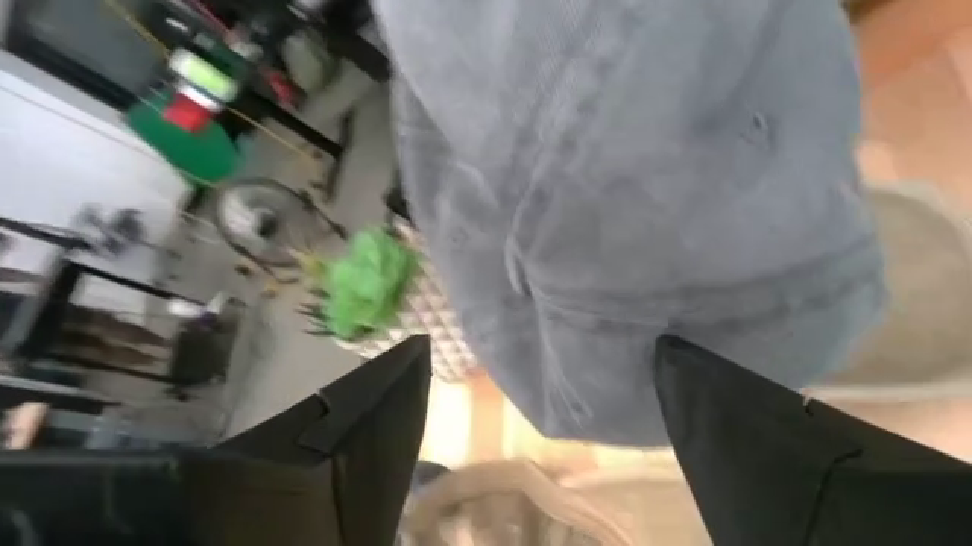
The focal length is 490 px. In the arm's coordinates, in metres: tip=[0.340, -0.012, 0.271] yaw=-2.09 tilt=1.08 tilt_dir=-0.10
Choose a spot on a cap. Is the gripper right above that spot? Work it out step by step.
Cap: at (638, 197)
Going straight down, the gripper lands at: (571, 385)
Gap right in the image: about 0.033 m
Gap up in the image: about 0.026 m
Image right, in the arm's axes = (cos(yaw), sin(yaw)) = (cos(-2.09), sin(-2.09)) = (-0.496, -0.868)
Image up, in the arm's axes = (-sin(yaw), cos(yaw)) = (0.868, -0.496)
Move = gap right * image right + gap up * image up = 0.033 * (-0.496, -0.868) + 0.026 * (0.868, -0.496) = (0.006, -0.042) m
New position = tip + move = (0.340, -0.012) + (0.006, -0.042) = (0.346, -0.054) m
Distance to move = sqrt(0.006^2 + (-0.042)^2) = 0.042 m
Lined up (within 0.02 m)? 0.042 >= 0.02, so no
